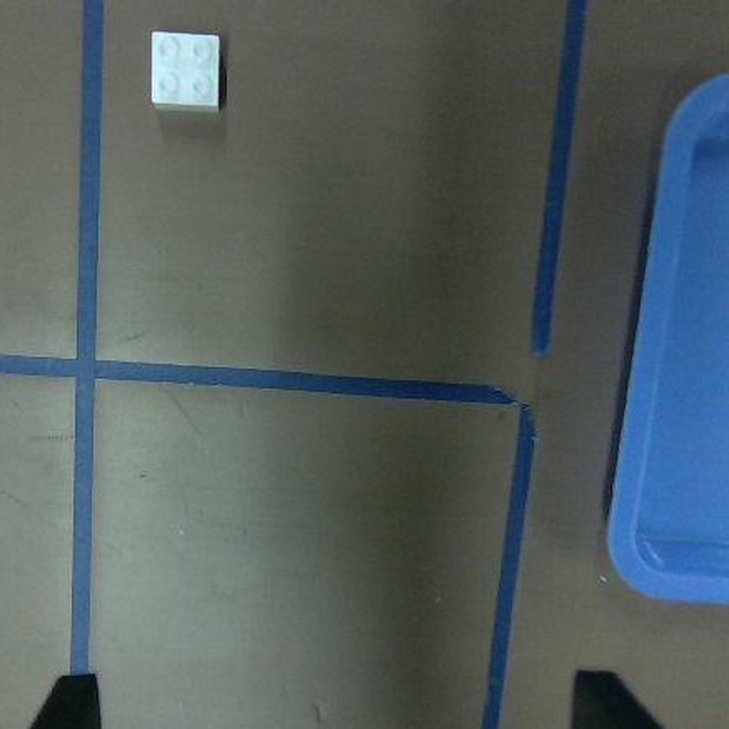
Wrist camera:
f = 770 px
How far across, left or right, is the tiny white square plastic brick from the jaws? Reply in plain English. About 6 centimetres to the left.
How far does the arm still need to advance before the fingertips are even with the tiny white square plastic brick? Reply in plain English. Estimated 23 centimetres.
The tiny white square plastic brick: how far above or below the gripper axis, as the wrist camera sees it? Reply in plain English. It's 20 centimetres up.
